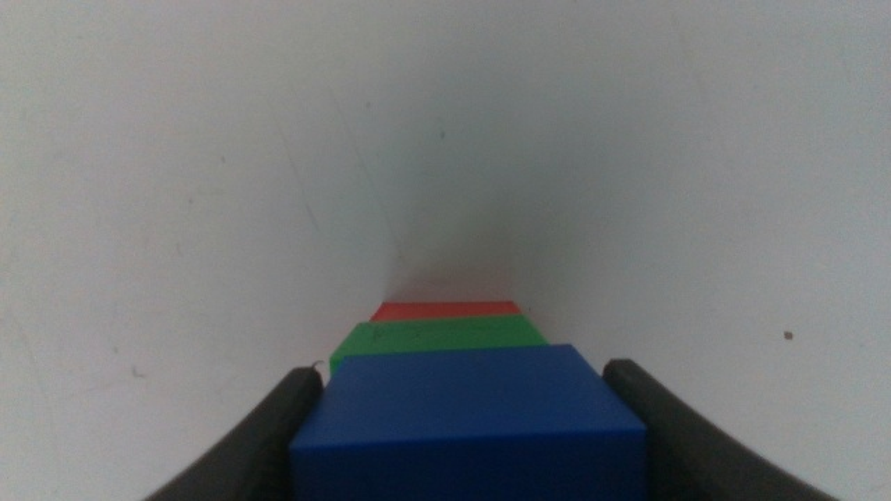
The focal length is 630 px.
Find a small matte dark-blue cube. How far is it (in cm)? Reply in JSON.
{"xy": [499, 423], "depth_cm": 10.1}
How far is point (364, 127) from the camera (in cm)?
22.9
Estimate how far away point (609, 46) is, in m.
0.233
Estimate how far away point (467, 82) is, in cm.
23.1
